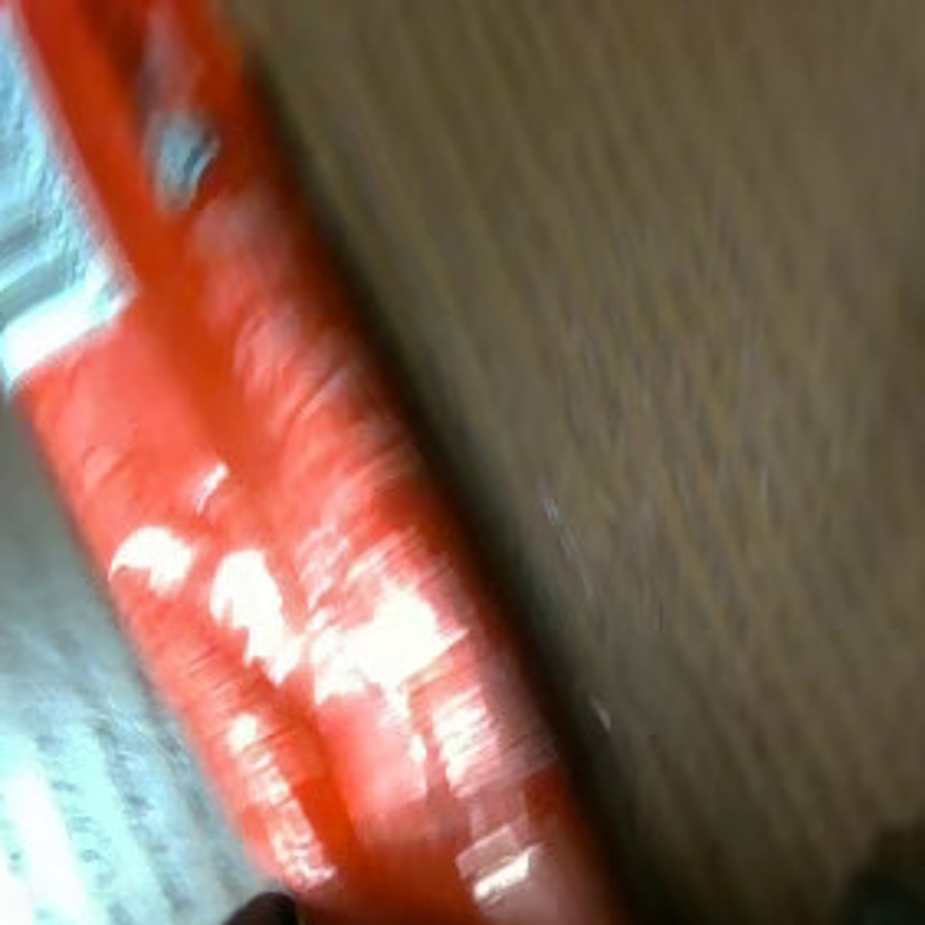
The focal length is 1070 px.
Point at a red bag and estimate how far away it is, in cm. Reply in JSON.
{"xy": [57, 113], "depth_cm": 9.4}
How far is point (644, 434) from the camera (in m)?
0.104
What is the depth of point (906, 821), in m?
0.104
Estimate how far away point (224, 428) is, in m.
0.092
